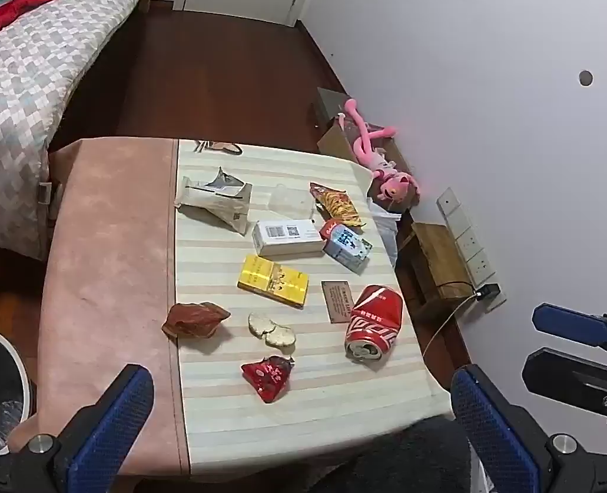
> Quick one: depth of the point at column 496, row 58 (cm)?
Roughly 94.4 cm
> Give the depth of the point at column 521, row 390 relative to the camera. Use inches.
Roughly 34.6 in
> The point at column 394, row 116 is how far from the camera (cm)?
Roughly 144.7 cm
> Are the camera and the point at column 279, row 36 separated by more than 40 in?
Yes
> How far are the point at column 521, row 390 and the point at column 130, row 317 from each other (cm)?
Roughly 104.4 cm
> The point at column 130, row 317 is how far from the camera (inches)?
Roughly 16.9 in
